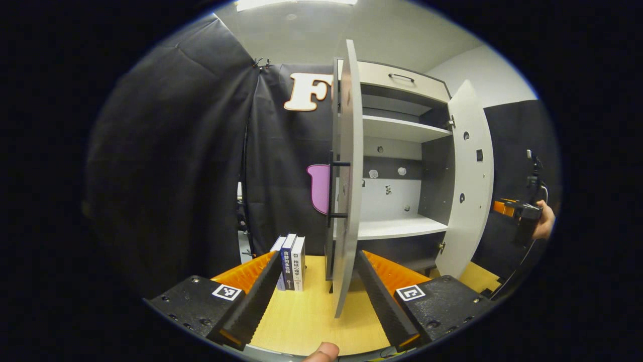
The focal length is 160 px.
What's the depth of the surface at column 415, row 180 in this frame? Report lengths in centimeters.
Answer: Approximately 74.1 cm.
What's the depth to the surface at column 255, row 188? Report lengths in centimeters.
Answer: Approximately 75.7 cm.
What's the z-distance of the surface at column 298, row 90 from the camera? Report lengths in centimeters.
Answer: Approximately 74.4 cm.
